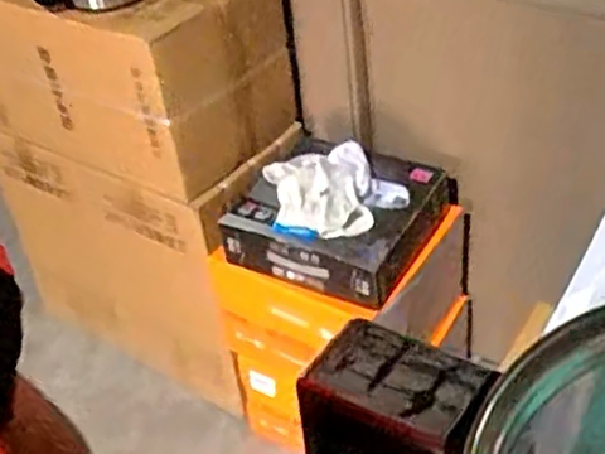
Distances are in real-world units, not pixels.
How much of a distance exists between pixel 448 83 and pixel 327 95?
253 mm

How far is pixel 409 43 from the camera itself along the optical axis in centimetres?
135.7

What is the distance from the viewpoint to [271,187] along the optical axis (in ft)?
4.555

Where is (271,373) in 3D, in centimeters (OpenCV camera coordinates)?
(-5.6, 26.5, 153.4)

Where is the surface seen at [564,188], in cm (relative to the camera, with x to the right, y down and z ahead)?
(44.0, -6.4, 139.4)

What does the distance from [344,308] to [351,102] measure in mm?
404

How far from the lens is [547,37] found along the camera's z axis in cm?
121.5

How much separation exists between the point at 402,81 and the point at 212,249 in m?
0.431

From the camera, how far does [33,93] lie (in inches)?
58.39

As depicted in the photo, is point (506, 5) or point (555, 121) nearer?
point (506, 5)

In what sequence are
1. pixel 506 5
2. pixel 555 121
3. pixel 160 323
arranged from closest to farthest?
pixel 506 5
pixel 555 121
pixel 160 323

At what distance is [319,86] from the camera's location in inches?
60.95

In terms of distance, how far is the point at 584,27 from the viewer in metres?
1.172

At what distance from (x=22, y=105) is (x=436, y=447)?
143.3 centimetres

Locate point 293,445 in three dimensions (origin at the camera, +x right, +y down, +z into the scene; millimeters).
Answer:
(-17, 412, 1603)

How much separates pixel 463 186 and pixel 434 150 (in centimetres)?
8.4

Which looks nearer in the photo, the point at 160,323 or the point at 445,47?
the point at 445,47

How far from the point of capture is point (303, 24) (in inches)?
58.48

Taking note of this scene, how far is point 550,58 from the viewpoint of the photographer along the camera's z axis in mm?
1235

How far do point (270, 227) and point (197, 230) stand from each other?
16.0 centimetres

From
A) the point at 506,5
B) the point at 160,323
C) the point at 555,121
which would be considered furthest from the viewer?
the point at 160,323

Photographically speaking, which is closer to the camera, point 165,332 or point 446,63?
point 446,63

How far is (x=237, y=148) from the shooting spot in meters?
1.412
